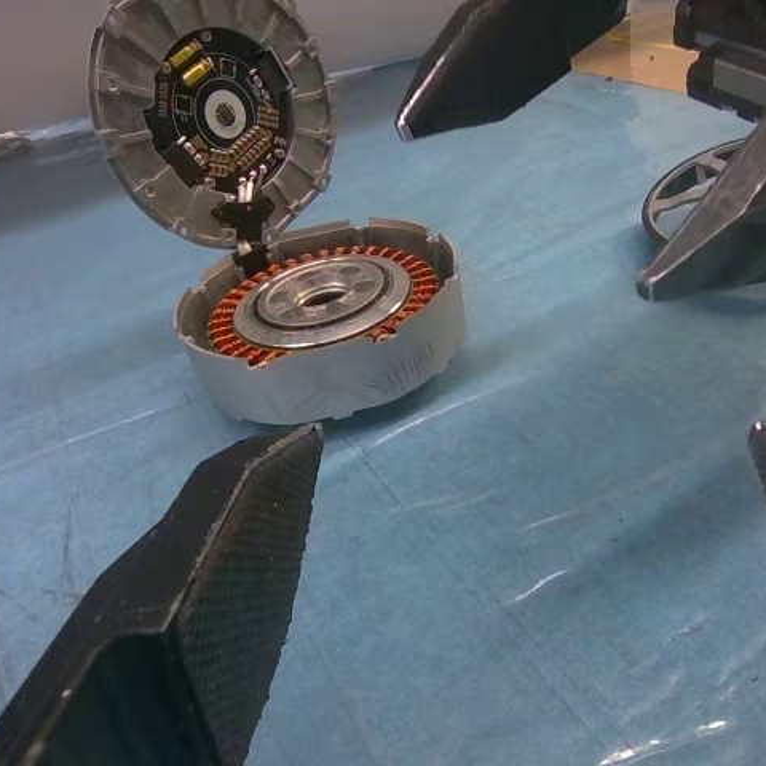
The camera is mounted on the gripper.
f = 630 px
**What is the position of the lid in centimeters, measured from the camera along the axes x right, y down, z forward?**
(-8.9, -10.4, 21.2)

